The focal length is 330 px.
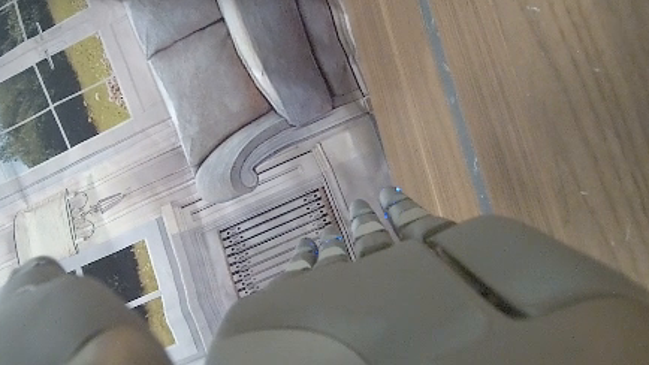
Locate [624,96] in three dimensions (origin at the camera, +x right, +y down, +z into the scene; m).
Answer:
(0.111, -0.030, 0.147)

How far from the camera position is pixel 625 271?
0.171 metres

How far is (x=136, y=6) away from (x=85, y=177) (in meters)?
0.287

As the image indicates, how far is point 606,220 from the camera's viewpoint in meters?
0.172

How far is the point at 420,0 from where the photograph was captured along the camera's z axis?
29.1 cm

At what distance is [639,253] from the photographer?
6.32 inches

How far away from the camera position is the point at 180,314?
507 mm

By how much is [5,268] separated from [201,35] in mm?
511

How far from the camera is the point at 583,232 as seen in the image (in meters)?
0.188

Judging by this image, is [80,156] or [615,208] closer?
[615,208]

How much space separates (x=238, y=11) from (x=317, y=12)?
5.23 inches

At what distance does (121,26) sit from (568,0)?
602mm

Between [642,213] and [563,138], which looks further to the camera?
[563,138]

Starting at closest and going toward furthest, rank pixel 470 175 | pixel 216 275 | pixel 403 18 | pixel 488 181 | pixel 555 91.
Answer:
pixel 555 91, pixel 488 181, pixel 470 175, pixel 403 18, pixel 216 275

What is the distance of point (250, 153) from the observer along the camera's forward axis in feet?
1.770

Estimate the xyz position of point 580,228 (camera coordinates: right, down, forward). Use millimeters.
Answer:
(124, 20, 189)

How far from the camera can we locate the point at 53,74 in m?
0.515

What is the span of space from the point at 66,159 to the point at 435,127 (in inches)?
23.42

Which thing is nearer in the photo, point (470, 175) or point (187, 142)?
point (470, 175)

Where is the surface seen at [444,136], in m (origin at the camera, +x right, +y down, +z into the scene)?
(0.103, -0.038, 0.317)

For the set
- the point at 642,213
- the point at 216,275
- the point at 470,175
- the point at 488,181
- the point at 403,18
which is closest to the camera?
the point at 642,213

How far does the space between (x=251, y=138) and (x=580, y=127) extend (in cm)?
44.1

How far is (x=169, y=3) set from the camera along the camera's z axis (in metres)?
0.526
